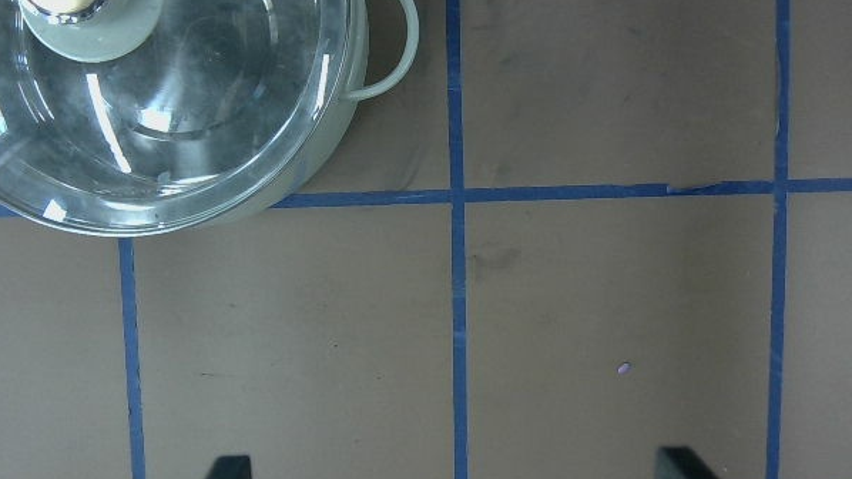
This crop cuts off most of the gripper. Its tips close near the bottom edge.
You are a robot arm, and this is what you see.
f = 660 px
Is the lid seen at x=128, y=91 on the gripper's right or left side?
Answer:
left
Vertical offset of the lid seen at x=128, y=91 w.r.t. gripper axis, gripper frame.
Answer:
up by 11.3 centimetres
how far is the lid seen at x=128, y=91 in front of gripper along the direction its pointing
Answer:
23.9 centimetres
